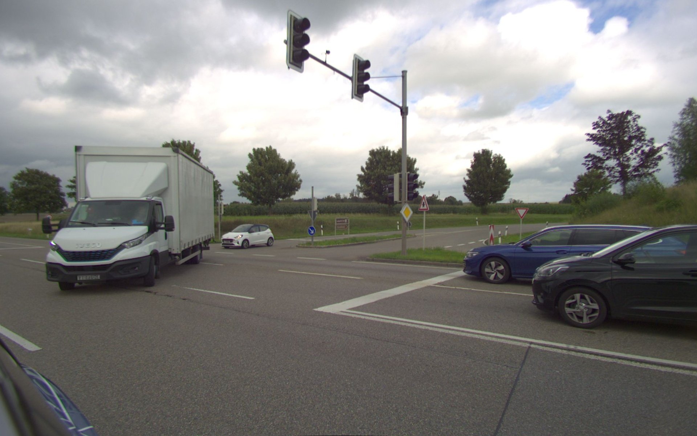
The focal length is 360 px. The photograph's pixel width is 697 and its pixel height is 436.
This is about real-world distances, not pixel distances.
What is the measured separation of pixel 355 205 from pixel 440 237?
32574 millimetres

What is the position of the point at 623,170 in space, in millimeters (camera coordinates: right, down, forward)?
(22629, -3592, 29220)

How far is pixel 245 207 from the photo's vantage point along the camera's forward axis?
58690 mm

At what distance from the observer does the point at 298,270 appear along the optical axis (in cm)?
1186

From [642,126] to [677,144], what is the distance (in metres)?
7.69

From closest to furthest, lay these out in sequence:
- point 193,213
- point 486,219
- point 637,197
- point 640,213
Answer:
point 193,213, point 640,213, point 637,197, point 486,219

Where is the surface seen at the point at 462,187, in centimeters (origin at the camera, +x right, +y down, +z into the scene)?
(2100, -494, 6361)

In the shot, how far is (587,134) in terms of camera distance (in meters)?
32.4

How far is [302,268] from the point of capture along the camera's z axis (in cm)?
1236

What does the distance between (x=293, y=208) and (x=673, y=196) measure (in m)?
47.5

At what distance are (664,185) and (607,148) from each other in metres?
10.0

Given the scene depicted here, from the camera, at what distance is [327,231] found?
4064cm

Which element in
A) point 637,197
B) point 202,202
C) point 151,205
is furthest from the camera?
point 637,197

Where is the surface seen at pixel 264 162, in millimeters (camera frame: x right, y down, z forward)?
(-10023, -6655, 46027)

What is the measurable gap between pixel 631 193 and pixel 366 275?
29.7m

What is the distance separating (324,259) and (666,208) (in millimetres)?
20606

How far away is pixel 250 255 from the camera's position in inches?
723

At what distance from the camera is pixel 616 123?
101 feet

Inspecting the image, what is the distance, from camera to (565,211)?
239 ft

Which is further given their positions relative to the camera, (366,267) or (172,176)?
(366,267)

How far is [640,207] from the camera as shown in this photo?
77.5 feet

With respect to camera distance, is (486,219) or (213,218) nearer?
(213,218)

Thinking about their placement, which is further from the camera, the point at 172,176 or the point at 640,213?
the point at 640,213
